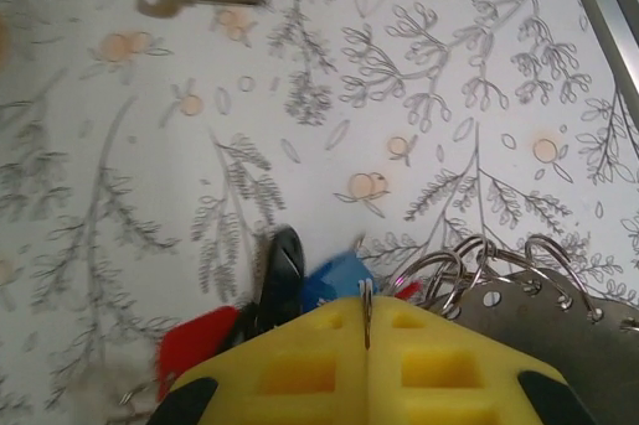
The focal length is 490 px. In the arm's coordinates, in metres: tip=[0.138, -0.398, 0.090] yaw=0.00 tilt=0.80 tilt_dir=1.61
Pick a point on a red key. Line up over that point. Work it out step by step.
Red key: pixel (195, 341)
Spot straight below the gripper: (374, 321)
Error right in the image ≈ -0.060 m
Error up in the image ≈ -0.007 m
Image right, in the arm's axes = (cos(yaw), sin(yaw)) = (cos(0.00), sin(0.00)) = (1.000, 0.000)
Image up, in the arm's axes = (-sin(yaw), cos(yaw)) = (0.000, 1.000)
Move = error right * image right + error up * image up = -0.060 * (1.000, 0.000) + (-0.007) * (0.000, 1.000) = (-0.060, -0.007) m
Target = tip + move = (0.138, -0.398) + (-0.060, -0.007) = (0.078, -0.405) m
Length of the move = sqrt((-0.060)^2 + (-0.007)^2) = 0.060 m
Lined up before moving (within 0.02 m)? 0.060 >= 0.02, so no
